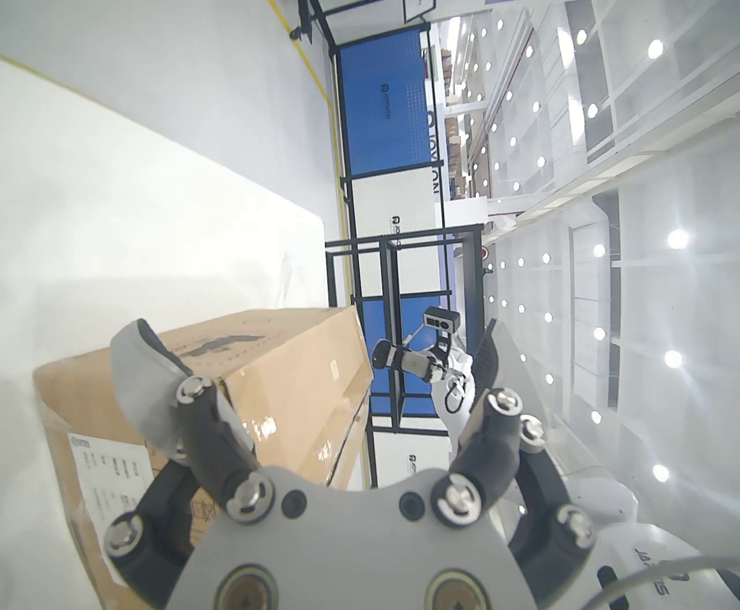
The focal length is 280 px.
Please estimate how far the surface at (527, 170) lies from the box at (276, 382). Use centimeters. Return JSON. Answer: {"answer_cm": 600}
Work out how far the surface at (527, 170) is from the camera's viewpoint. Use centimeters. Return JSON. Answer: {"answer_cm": 469}
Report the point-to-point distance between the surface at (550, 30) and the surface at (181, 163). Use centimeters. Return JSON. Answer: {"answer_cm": 569}
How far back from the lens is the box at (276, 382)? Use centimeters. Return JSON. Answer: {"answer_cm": 18}
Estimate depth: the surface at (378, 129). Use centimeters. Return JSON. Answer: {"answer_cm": 301}
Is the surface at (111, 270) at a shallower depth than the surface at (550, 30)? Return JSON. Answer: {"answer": true}
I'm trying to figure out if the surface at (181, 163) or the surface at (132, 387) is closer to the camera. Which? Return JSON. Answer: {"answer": "surface at (132, 387)"}
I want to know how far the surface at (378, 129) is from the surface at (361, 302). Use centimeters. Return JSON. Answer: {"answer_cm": 194}
